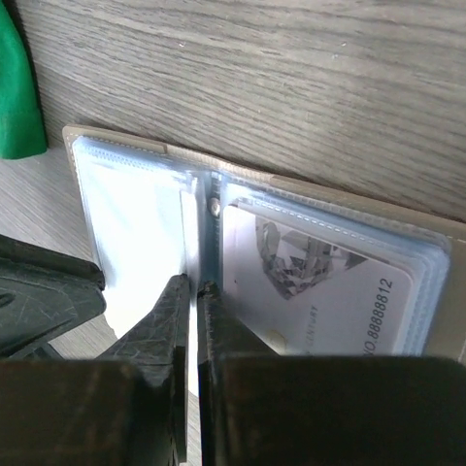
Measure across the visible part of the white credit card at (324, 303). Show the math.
Actual size: about 5.7 cm
Endpoints: (222, 265), (401, 333)
Size in pixels = sqrt((401 - 222)^2 + (333 - 265)^2) = 191 px
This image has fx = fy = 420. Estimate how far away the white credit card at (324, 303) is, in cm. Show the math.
Distance = focal length * actual size / size in pixels = 420 * 5.7 / 191 = 12.5 cm
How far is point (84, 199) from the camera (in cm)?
18.0
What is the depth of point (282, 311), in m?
0.127
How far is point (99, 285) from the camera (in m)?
0.180
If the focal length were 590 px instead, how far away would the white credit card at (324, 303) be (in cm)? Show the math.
Distance = focal length * actual size / size in pixels = 590 * 5.7 / 191 = 17.6 cm
